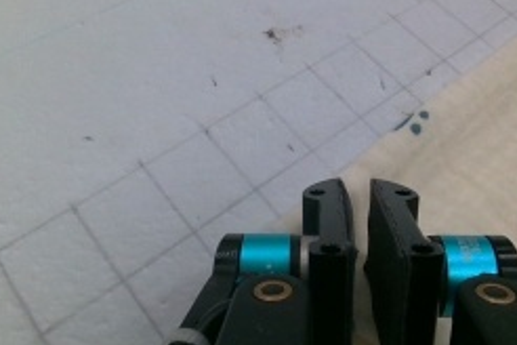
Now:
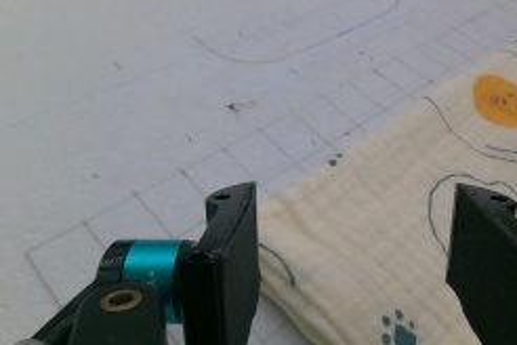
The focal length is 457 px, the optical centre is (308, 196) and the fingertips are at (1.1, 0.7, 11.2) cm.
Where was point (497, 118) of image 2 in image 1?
out of view
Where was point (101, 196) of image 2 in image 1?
[96, 168]
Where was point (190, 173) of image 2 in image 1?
[215, 133]
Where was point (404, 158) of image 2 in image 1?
[508, 119]
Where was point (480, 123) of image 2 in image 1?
out of view
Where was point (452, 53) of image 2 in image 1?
out of view
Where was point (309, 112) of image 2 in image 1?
[377, 41]
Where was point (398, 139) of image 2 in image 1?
[499, 92]
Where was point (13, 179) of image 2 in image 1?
out of view
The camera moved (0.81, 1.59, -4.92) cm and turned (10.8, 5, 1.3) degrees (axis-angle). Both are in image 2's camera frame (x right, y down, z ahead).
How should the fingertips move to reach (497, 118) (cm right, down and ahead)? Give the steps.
Same point in image 1: out of view, so can't triangulate
Depth ≈ 22.2 cm
Right of the camera = (x − centre x) × depth ÷ focal length = (497 − 308) × 22.2 ÷ 457 = 9.2 cm
Down from the camera = (y − centre y) × depth ÷ focal length = (118 − 196) × 22.2 ÷ 457 = -3.8 cm
Offset = (right, down, depth) − fingertips = (9.2, -3.8, 22.2) − (1.1, 0.7, 11.2) = (8.1, -4.5, 11.0) cm
Would closing now pinch that exact spot? no
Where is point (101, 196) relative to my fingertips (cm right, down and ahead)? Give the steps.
Same point in image 1: (96, 168)
Lens distortion: small
Without the rotation = (96, 168) rotated by (-10.8, -5, -1.3) degrees = (44, 261)
Disparity in y = 261 − 196 = 65 px
Pixels from centre = 261 − 196 = 65 px
Depth = (focal length × move down − pixels from centre × move ahead) ÷ disparity = (457 × 1.59 − 65 × (-4.92)) ÷ 65 = (726.63 − (-319.8)) ÷ 65 = 1046.43 ÷ 65 = 16.1 cm
Right of the camera = (x − centre x) × depth ÷ focal length = (101 − 308) × 16.1 ÷ 457 = -7.3 cm
Down from the camera = (y − centre y) × depth ÷ focal length = (196 − 196) × 16.1 ÷ 457 = 0.0 cm
Offset = (right, down, depth) − fingertips = (-7.3, 0.0, 16.1) − (1.1, 0.7, 11.2) = (-8.4, -0.7, 4.9) cm
Would closing now pinch that exact spot? no
